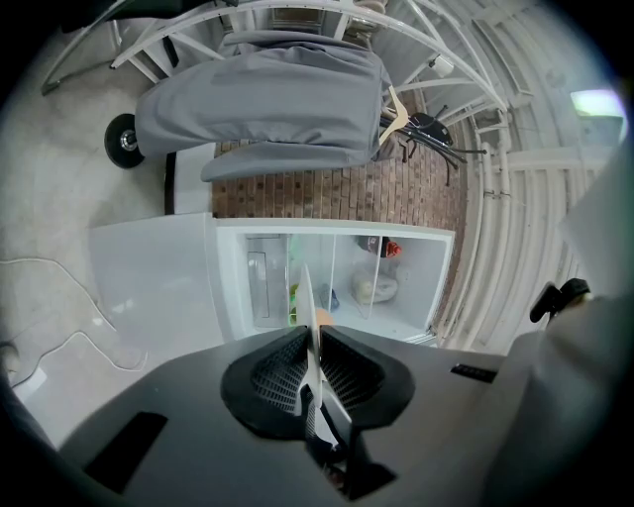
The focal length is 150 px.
- Depth check: which is nearer the camera, point (223, 237) or point (310, 270)?
- point (223, 237)
- is point (284, 236) more distant from the lens than point (409, 162)
Write 1 for yes and 0 for no.
- 0
- Which of point (190, 257) and point (357, 284) is at the front, depth-wise?
- point (190, 257)
- What's the depth to point (303, 190)?
- 928 millimetres
- How far are point (303, 190) and point (223, 237) from each other?
- 691 millimetres
